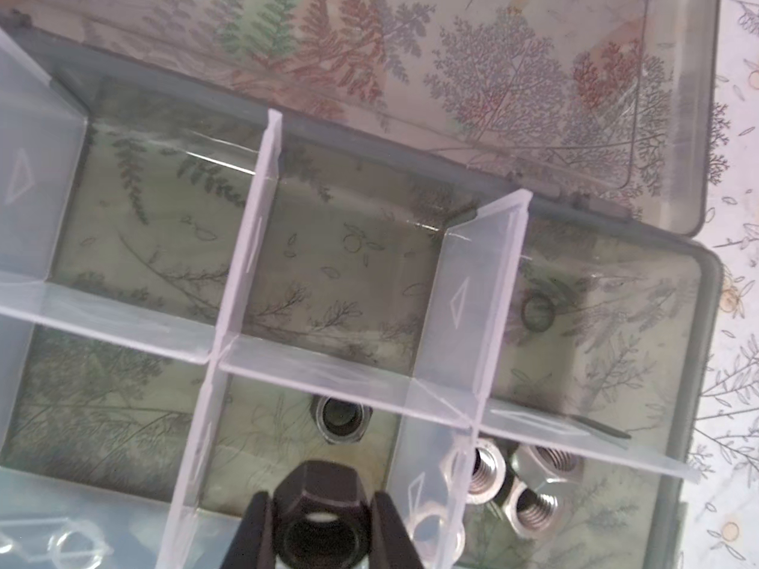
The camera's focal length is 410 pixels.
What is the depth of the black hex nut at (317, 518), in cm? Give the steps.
Real span ~ 2.1 cm
Edge pixels: (275, 519), (370, 518)
Span in pixels = sqrt((370 - 275)**2 + (519 - 518)**2) = 95 px
Depth = focal length * real span / span in pixels = 410 * 2.1 / 95 = 9.1 cm
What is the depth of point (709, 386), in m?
0.18
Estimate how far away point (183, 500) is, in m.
0.10
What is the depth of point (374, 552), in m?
0.08
